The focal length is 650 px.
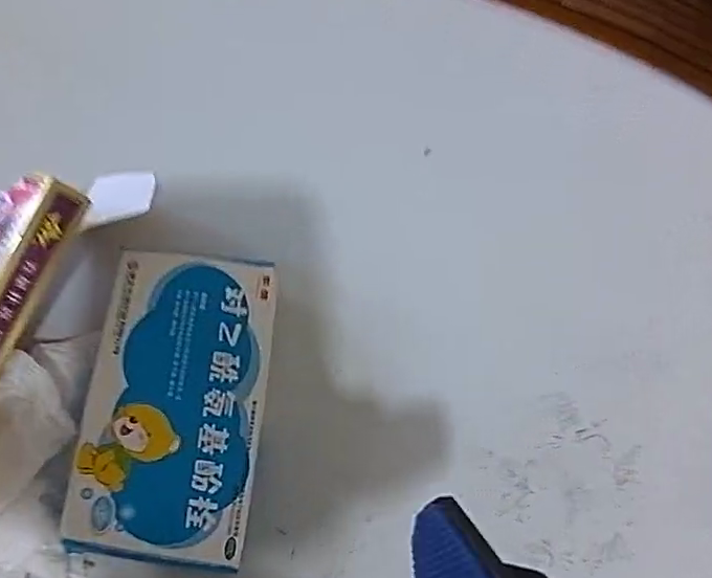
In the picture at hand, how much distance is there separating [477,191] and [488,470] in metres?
0.12

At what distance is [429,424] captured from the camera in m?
0.24

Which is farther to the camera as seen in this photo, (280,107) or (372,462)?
(280,107)

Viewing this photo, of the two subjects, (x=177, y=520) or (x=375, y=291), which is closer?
(x=177, y=520)

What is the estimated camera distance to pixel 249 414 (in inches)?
8.40

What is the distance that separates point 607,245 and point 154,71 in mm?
235

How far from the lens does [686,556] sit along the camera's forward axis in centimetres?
22.8

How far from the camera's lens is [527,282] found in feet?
0.89

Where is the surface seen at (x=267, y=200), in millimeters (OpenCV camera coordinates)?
(-37, -38, 275)

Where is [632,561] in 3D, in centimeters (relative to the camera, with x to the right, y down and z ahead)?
(11.7, 10.2, 22.5)

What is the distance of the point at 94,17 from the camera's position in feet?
1.05

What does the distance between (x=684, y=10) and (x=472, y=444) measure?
81.8cm

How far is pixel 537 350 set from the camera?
25.9cm

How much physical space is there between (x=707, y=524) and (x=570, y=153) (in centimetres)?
18.2

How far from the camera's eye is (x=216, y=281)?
0.23 meters

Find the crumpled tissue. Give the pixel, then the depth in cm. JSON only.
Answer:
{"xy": [0, 481], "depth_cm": 18.2}

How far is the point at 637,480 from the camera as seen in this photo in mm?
240

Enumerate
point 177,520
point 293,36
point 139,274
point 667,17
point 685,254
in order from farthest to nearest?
point 667,17
point 293,36
point 685,254
point 139,274
point 177,520
